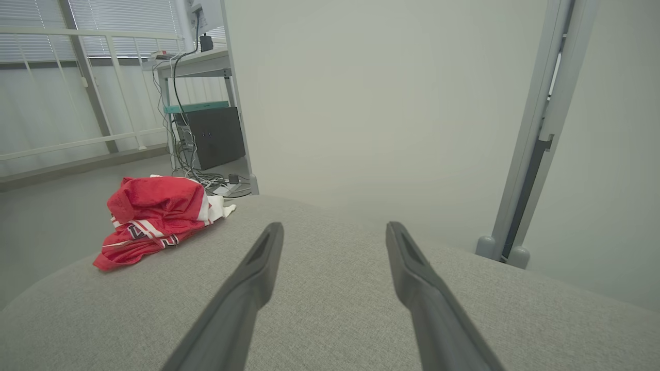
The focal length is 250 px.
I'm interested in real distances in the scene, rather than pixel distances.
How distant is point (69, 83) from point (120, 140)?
66.3 centimetres

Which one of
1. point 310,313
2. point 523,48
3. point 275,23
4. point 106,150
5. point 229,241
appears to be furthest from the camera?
point 106,150

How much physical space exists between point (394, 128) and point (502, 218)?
1.168 ft

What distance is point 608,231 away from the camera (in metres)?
0.480

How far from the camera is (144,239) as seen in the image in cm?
38.7

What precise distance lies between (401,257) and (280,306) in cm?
23.2

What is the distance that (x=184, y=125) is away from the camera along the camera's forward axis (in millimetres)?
1848

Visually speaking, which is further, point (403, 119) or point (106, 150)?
point (106, 150)

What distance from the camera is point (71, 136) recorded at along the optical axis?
2.137 metres

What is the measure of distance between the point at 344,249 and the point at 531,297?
9.35 inches

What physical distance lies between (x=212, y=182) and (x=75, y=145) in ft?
5.219

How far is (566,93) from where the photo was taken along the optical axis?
0.461m

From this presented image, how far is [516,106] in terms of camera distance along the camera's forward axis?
0.521 metres

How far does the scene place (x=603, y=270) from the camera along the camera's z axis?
50.4 centimetres

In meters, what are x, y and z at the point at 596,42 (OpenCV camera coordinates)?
(0.462, -0.283, 0.411)

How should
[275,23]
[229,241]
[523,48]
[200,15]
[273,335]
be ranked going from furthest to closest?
[200,15] → [275,23] → [523,48] → [229,241] → [273,335]

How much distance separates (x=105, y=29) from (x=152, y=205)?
2625mm

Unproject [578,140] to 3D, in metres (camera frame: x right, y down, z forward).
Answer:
(0.477, -0.124, 0.470)

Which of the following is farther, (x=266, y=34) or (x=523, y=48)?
(x=266, y=34)

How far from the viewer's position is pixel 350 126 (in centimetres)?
78.7

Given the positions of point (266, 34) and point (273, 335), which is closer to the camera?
point (273, 335)

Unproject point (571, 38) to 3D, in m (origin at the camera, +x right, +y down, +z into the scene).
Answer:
(0.436, -0.301, 0.433)

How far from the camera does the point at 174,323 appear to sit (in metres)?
0.271
